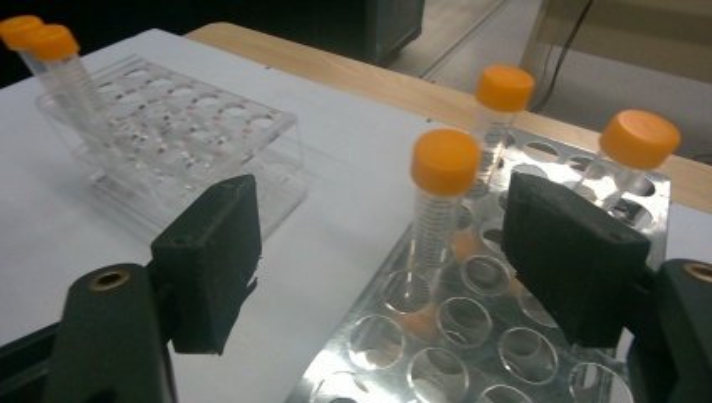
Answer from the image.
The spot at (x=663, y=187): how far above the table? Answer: approx. 75 mm
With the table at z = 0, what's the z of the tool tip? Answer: approx. 114 mm
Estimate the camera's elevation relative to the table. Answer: approx. 202 mm
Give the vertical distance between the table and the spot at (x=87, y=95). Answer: approx. 86 mm
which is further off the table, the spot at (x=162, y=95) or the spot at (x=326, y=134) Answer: the spot at (x=162, y=95)
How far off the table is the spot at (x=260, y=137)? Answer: approx. 71 mm
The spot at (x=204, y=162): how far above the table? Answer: approx. 69 mm
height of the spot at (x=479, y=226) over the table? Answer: approx. 74 mm
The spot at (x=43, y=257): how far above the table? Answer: approx. 0 mm
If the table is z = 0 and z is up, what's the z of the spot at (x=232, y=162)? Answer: approx. 70 mm
